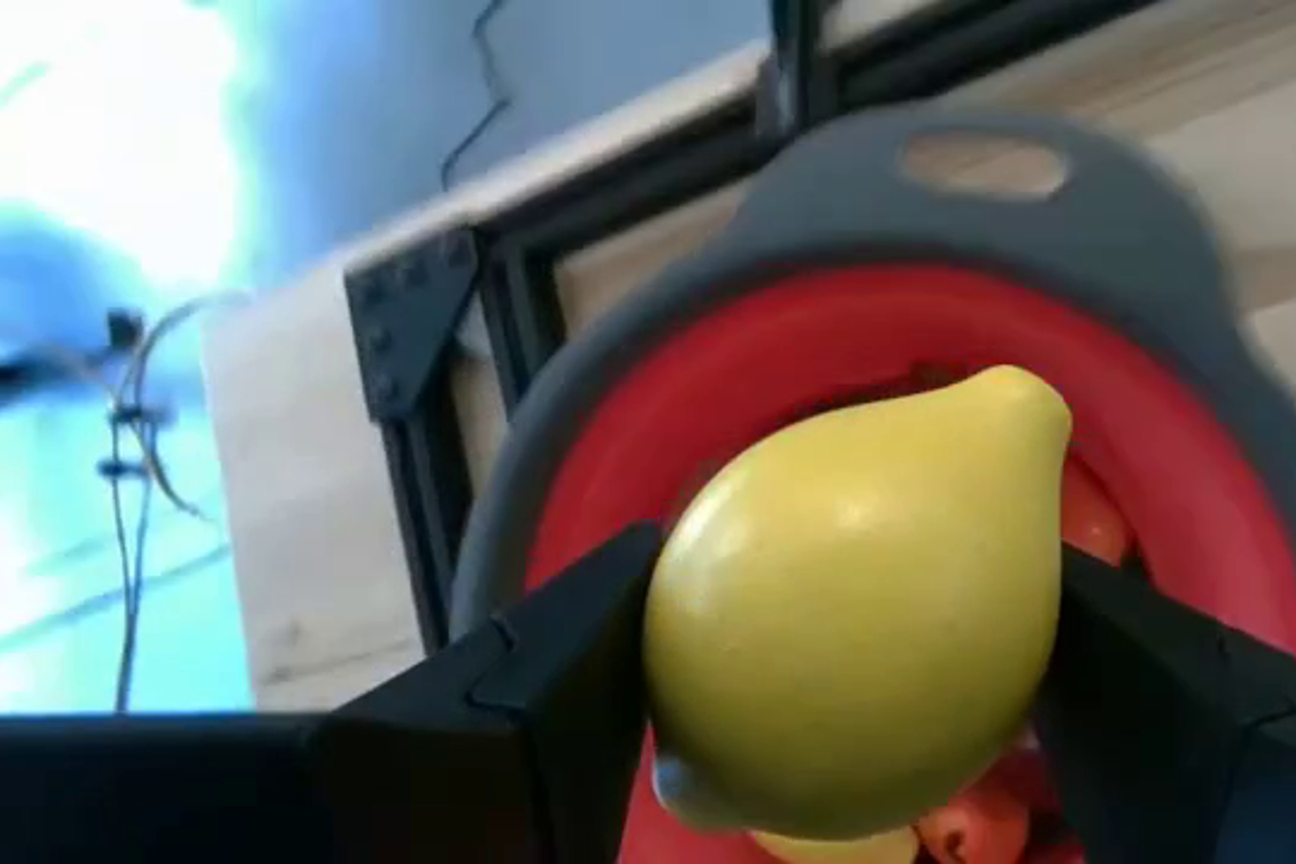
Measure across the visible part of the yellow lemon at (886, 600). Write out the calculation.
Physical size ≈ 4.3 cm
Opposite edges: (651, 587), (1056, 610)
Size in the image = √((1056 - 651)² + (610 - 587)²) = 406 px
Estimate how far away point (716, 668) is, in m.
0.08
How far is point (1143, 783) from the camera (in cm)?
7.2
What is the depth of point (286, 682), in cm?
32.4
